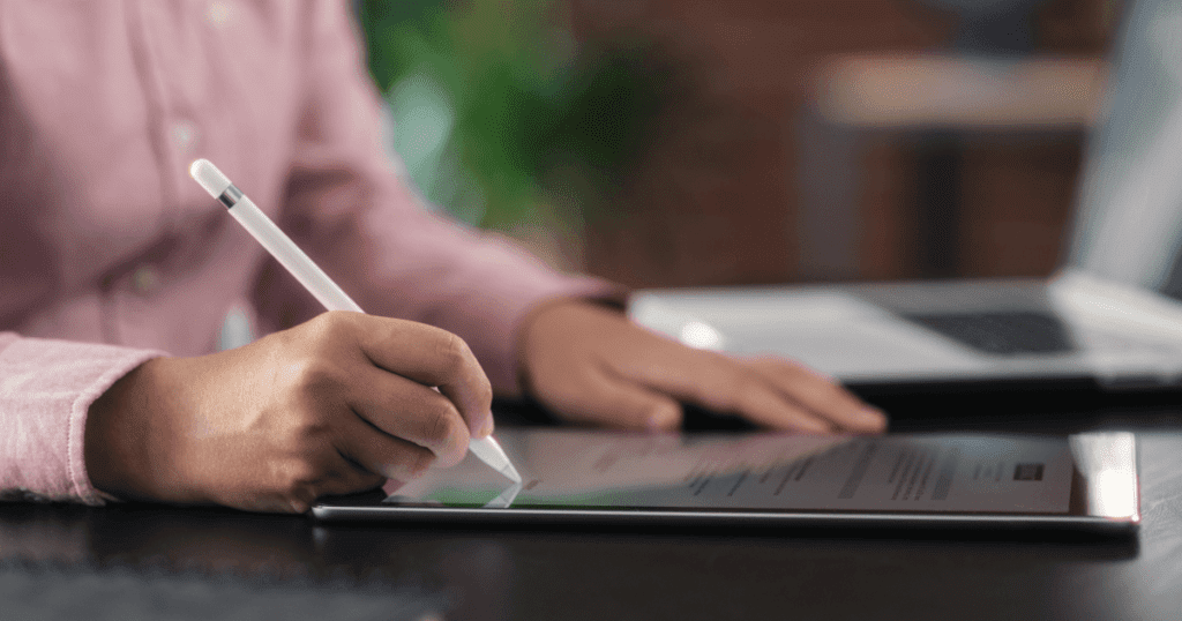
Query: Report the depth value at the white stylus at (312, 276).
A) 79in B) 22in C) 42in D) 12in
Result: B
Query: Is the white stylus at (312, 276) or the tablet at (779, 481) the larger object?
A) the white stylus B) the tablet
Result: B
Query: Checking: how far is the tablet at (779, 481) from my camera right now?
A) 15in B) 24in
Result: B
